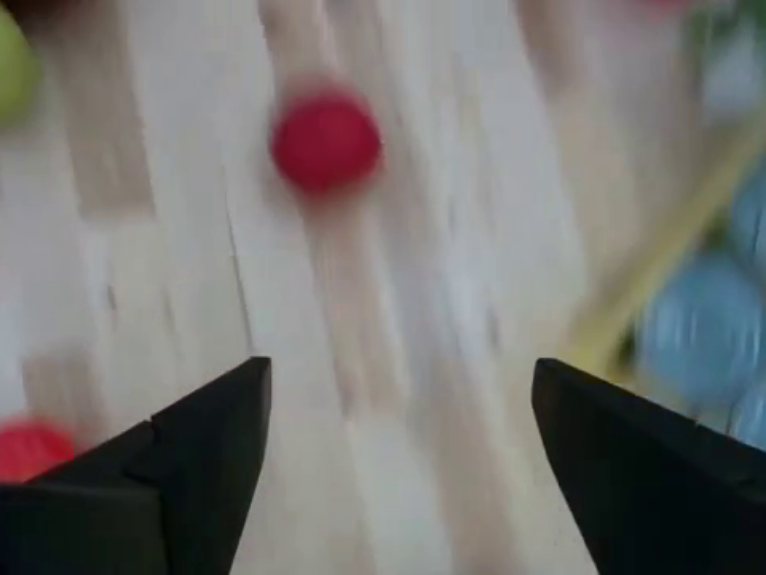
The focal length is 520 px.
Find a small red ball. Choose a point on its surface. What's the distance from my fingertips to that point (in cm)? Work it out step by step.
Where the fingertips would meet: pixel (406, 378), depth ≈ 10.9 cm
Small red ball: pixel (326, 141), depth ≈ 28.9 cm
Forward = object depth - fingertip depth = 28.9 - 10.9 = 18.0 cm
Right of the fingertips ≈ -2.7 cm
Down from the fingertips ≈ -10.2 cm
Straight-line distance = √(forward² + right² + down²) = √(18.0² + (-2.7)² + (-10.2)²) = 20.9 cm
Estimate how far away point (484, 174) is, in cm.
33.9
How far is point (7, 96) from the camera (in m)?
0.298
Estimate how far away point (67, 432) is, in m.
0.292
